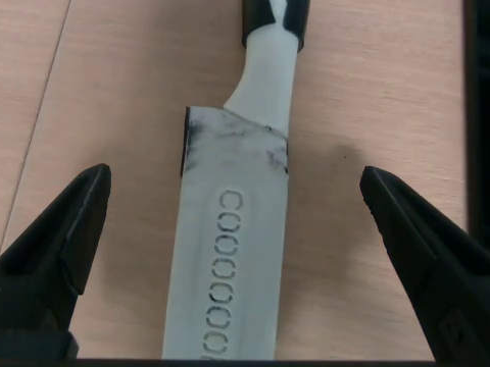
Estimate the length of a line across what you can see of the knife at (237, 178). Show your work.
Real size ≈ 4.1 cm
Opposite edges: (180, 173), (288, 184)
Apparent size = √((288 − 180)² + (184 − 173)²) = 109 px
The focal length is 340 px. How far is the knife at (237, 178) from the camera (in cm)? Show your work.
Depth = focal length × real size ÷ apparent size = 340 × 4.1 ÷ 109 = 12.8 cm
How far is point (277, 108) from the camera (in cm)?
13.3
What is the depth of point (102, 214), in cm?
11.8
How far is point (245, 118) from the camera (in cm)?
13.0
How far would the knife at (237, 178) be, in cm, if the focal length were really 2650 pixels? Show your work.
Depth = focal length × real size ÷ apparent size = 2650 × 4.1 ÷ 109 = 99.7 cm
